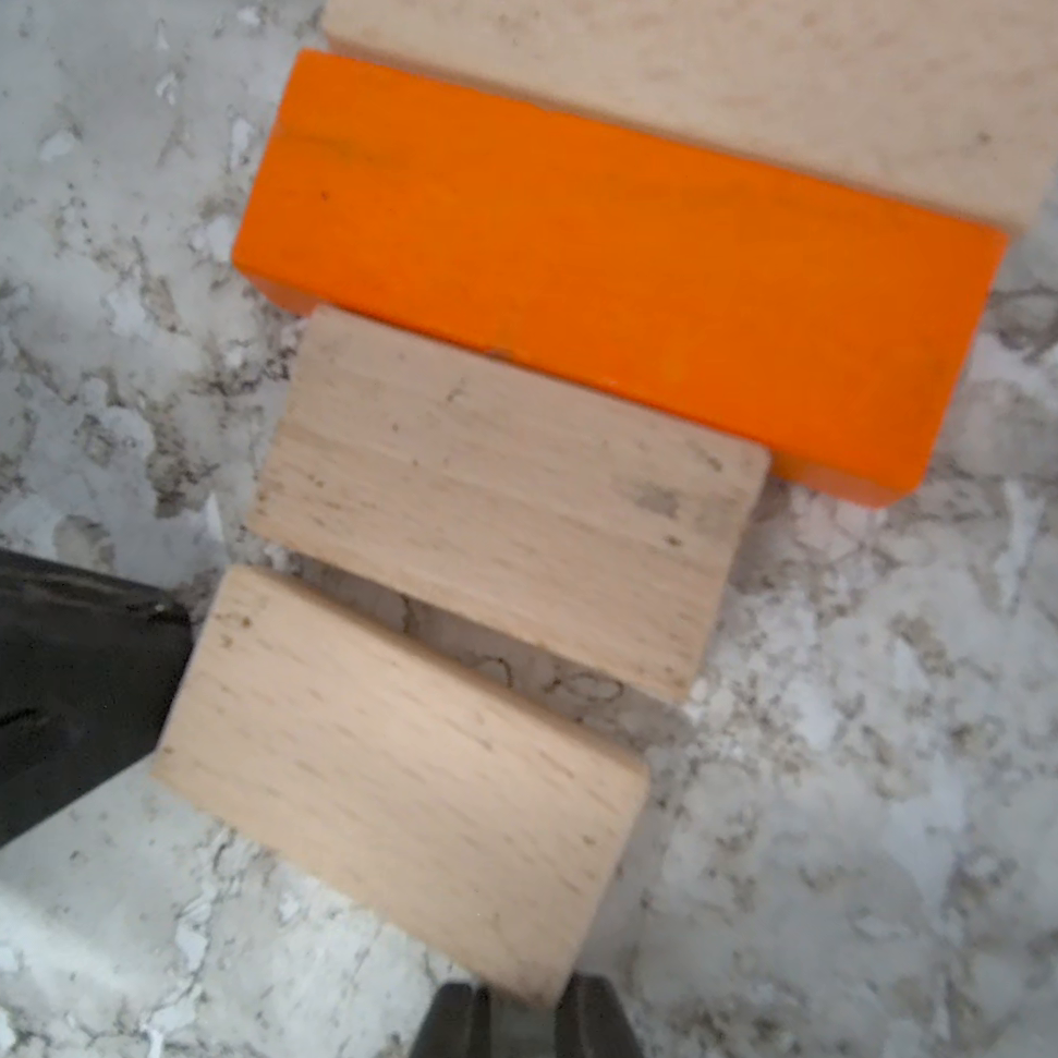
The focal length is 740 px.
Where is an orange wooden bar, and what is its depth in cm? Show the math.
Location: (703, 282)
Edge pixels: (268, 145), (958, 375)
Apparent span = sqrt((958 - 268)^2 + (375 - 145)^2) = 727 px
True span: about 8.6 cm
Depth = focal length * true span / apparent span = 740 * 8.6 / 727 = 8.8 cm
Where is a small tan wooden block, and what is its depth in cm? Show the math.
Location: (455, 804)
Edge pixels: (185, 677), (602, 889)
Apparent span = sqrt((602 - 185)^2 + (889 - 677)^2) = 468 px
True span: about 5.8 cm
Depth = focal length * true span / apparent span = 740 * 5.8 / 468 = 9.2 cm
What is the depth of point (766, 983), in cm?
9.2
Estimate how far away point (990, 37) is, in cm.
7.8
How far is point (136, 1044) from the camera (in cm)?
10.7
